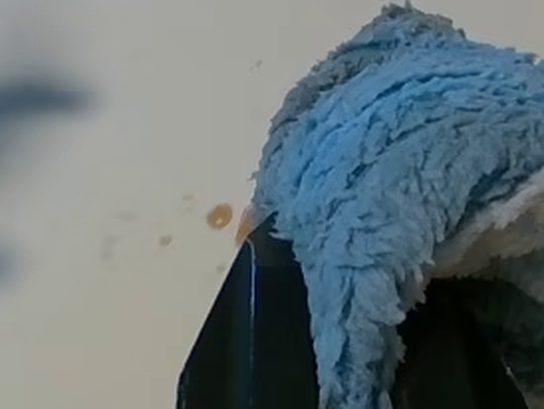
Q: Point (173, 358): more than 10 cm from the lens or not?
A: Yep
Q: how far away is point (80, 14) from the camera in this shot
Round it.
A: Measured from the camera, point (80, 14) is 38 cm away.
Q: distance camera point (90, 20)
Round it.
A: Point (90, 20) appears at a camera distance of 37 cm.
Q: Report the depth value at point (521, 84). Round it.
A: Point (521, 84) is at a depth of 10 cm.
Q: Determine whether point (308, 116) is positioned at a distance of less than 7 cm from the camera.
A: Nope
